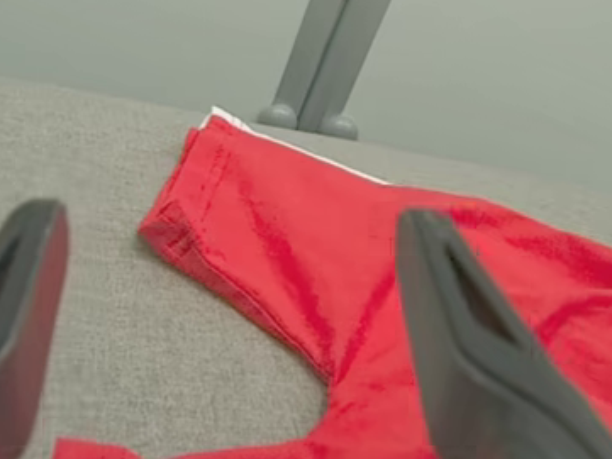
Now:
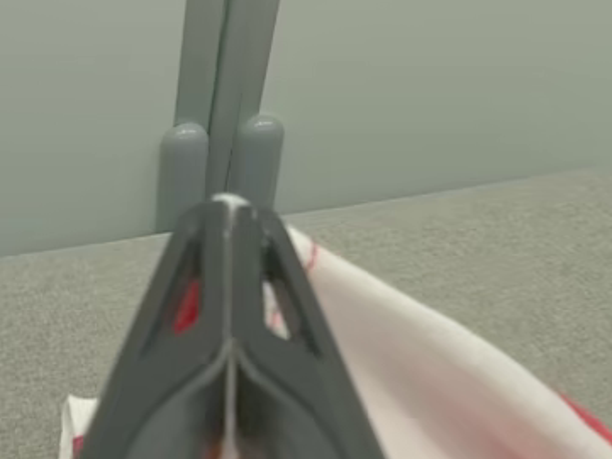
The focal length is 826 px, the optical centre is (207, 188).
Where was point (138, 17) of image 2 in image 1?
[268, 5]
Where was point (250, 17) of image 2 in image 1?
[354, 29]
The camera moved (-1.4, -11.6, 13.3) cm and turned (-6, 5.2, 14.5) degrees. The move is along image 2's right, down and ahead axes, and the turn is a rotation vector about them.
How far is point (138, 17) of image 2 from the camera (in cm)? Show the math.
In image 1: (268, 5)
Lens distortion: small
Without the rotation = (268, 5) rotated by (6, -5.2, -14.5) degrees = (134, -88)
Parallax in y = -88 - 17 = -105 px
Pixels from centre = -88 - 188 = -276 px
Depth = (focal length · move down - pixels from centre · move ahead) / parallax = (826 · (-11.6) - (-276) · 13.3) / (-105) = (-9581.6 - (-3670.8)) / (-105) = -5910.8 / (-105) = 56.3 cm
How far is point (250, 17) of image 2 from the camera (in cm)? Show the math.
In image 1: (354, 29)
Lens distortion: small
Without the rotation = (354, 29) rotated by (6, -5.2, -14.5) degrees = (225, -83)
Parallax in y = -83 - 17 = -100 px
Pixels from centre = -83 - 188 = -271 px
Depth = (focal length · move down - pixels from centre · move ahead) / parallax = (826 · (-11.6) - (-271) · 13.3) / (-100) = (-9581.6 - (-3604.3)) / (-100) = -5977.3 / (-100) = 59.8 cm
